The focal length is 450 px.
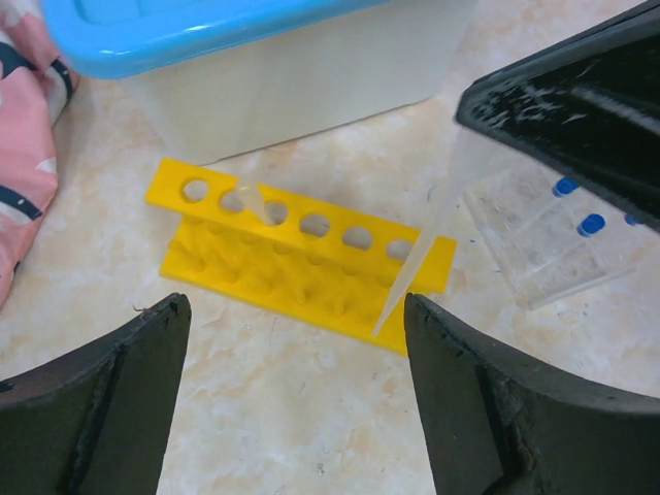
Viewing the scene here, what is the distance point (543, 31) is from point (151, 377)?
535 millimetres

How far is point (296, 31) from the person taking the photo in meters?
0.29

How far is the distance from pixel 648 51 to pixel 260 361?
330mm

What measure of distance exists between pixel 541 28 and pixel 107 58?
1.454 ft

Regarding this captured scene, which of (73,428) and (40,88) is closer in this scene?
(73,428)

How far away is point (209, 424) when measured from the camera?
36.2cm

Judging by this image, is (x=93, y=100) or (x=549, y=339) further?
(x=93, y=100)

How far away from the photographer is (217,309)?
392mm

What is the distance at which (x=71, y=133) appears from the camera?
44.7cm

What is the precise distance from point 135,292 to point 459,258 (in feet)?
0.97

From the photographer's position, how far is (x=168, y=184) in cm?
33.0

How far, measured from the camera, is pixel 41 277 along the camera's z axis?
0.40 metres

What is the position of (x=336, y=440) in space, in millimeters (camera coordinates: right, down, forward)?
(5, 156, 360)

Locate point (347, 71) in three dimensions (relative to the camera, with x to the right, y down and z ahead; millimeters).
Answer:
(13, -143, 363)

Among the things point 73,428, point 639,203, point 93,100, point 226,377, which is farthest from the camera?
point 93,100

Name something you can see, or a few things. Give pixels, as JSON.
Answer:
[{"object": "thin clear pointed tube", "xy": [414, 266]}]

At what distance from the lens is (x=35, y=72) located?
425 millimetres

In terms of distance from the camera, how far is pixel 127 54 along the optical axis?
10.03 inches
